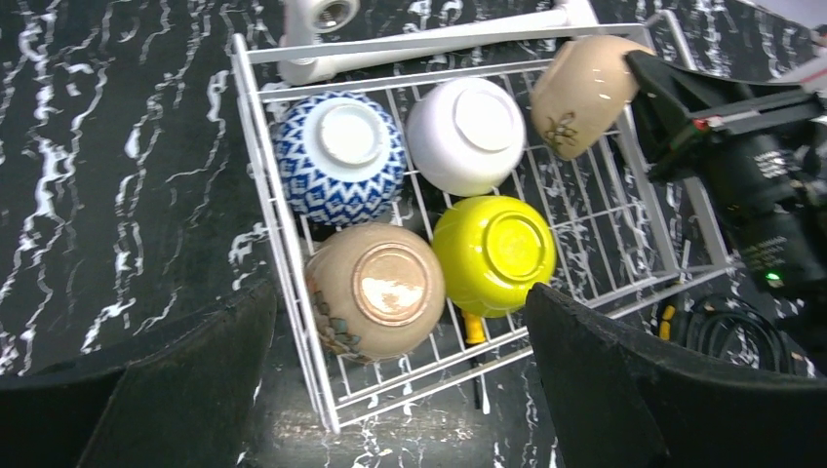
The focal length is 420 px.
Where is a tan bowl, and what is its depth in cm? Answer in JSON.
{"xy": [584, 90], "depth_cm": 34.0}
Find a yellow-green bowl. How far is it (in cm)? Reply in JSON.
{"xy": [494, 251], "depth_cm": 33.7}
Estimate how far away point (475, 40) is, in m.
0.393
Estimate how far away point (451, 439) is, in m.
0.395
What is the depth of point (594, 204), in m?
0.500
